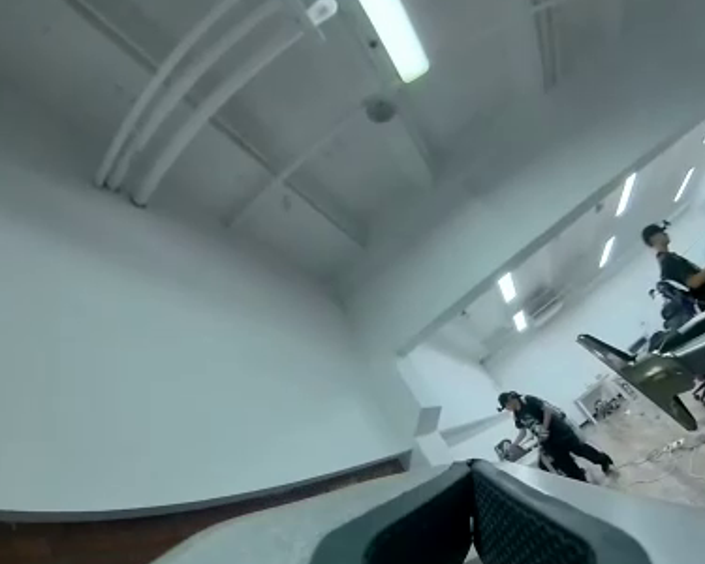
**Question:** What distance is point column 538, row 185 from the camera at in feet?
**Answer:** 6.4 ft.

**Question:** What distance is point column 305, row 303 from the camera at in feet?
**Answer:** 7.2 ft.

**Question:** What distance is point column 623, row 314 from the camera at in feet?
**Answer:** 12.2 ft.

